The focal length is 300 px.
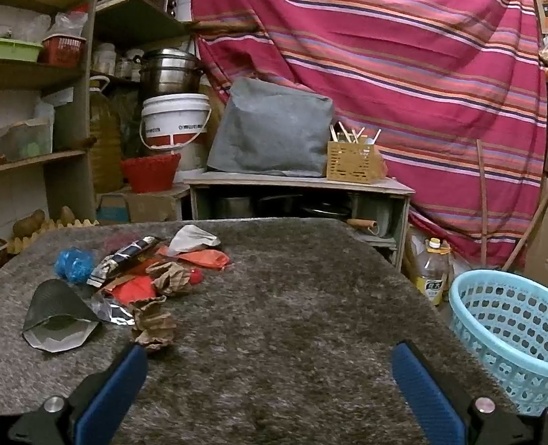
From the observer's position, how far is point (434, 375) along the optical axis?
0.07 meters

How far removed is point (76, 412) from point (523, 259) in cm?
193.1

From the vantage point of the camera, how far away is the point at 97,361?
221 millimetres

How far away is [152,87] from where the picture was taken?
1.10m

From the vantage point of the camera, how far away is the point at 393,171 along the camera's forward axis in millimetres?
1269

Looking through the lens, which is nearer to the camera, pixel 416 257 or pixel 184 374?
pixel 184 374

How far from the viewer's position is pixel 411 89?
1160mm

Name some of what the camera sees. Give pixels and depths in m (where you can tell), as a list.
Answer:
- striped pink cloth [388,60]: 1.139 m
- light blue plastic basket [522,334]
- pouch [58,317]: 0.218 m
- oil bottle [431,272]: 1.124 m

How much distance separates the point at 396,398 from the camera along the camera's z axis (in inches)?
7.34

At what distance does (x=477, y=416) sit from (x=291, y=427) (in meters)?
0.15

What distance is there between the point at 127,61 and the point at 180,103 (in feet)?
1.50

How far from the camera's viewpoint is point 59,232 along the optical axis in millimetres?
579

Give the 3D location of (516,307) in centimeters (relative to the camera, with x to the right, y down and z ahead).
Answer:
(41.4, 12.8, 36.3)

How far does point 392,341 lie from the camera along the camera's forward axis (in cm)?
25.5

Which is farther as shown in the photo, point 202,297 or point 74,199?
point 74,199

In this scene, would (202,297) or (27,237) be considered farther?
(27,237)

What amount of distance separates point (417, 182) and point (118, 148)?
1338 millimetres

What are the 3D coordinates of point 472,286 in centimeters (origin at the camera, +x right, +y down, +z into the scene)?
(31.1, 9.1, 38.0)
